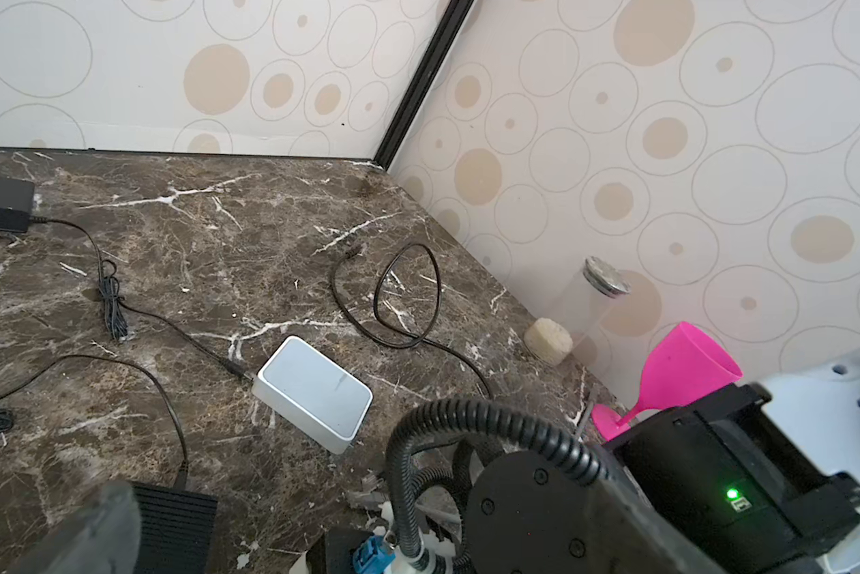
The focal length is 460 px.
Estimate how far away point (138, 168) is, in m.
0.603
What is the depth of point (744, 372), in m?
0.655
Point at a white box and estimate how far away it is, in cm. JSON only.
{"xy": [303, 386], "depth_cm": 43.3}
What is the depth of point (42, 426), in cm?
33.3
